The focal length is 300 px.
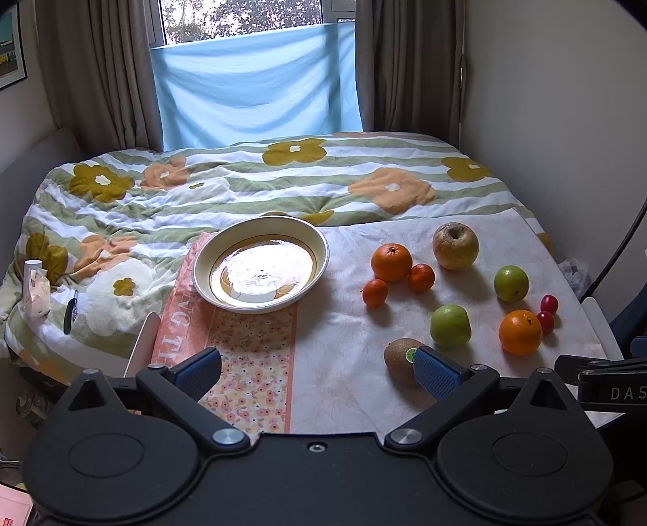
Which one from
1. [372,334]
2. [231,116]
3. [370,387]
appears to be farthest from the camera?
[231,116]

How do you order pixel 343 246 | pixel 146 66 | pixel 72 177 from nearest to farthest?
1. pixel 343 246
2. pixel 72 177
3. pixel 146 66

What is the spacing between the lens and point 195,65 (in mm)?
1207

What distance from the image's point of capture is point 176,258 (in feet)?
2.611

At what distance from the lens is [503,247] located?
0.464m

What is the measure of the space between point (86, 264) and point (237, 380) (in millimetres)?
816

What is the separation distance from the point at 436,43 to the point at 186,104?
4.540 feet

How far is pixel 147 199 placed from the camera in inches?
41.16

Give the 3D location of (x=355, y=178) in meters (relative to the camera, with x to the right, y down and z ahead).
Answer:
(0.136, -0.366, 1.023)

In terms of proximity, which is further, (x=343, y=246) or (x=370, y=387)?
(x=343, y=246)

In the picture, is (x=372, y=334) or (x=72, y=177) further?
(x=72, y=177)

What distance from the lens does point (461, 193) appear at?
913 millimetres

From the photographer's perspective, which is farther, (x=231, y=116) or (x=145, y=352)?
(x=231, y=116)

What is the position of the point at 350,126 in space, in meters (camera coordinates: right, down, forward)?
(0.198, -0.904, 1.596)

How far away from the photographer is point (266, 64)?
1277 mm

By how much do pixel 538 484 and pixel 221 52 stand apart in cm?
177.8

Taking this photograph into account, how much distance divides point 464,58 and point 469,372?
166.2cm

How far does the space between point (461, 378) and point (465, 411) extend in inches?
1.13

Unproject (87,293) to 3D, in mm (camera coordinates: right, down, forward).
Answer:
(-648, 34, 674)

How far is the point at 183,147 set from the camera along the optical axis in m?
1.531

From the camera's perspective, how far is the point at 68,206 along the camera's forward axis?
864 mm

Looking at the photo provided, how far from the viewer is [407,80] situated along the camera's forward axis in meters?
1.264

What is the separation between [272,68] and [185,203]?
0.928 metres
